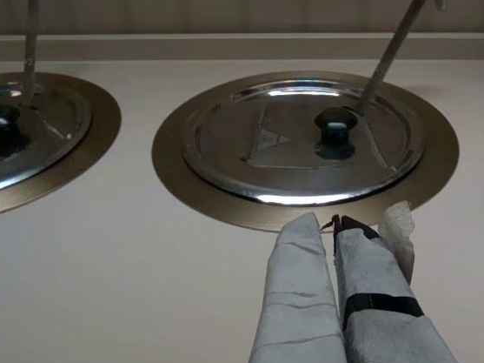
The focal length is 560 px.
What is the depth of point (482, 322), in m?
0.375
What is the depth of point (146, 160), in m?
0.535
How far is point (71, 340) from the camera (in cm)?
36.8
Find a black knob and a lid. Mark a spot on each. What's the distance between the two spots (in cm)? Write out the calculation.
Black knob: pixel (0, 126), depth ≈ 55.3 cm
Lid: pixel (267, 152), depth ≈ 53.4 cm
Gap in the image plane ≈ 26.8 cm
Depth gap = 55.3 - 53.4 = 1.9 cm
Distance = √(gap in the image plane² + depth gap²) = √(26.8² + 1.9²) = 26.9 cm
